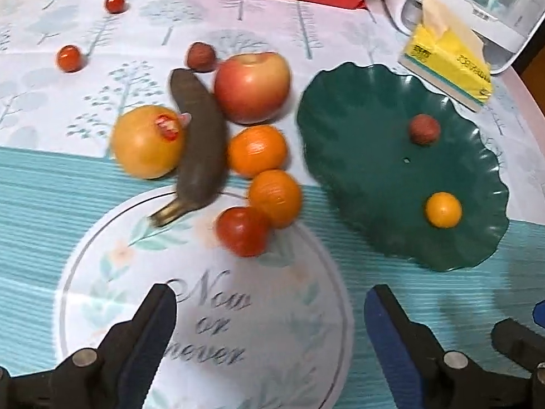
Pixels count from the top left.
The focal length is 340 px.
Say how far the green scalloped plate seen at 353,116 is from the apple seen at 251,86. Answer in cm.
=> 12.4 centimeters
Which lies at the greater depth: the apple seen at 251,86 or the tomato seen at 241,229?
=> The apple
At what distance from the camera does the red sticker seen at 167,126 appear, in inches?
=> 8.8 inches
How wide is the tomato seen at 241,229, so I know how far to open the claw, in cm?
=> 3.6 centimeters
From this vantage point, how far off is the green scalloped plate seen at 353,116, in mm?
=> 333 millimeters
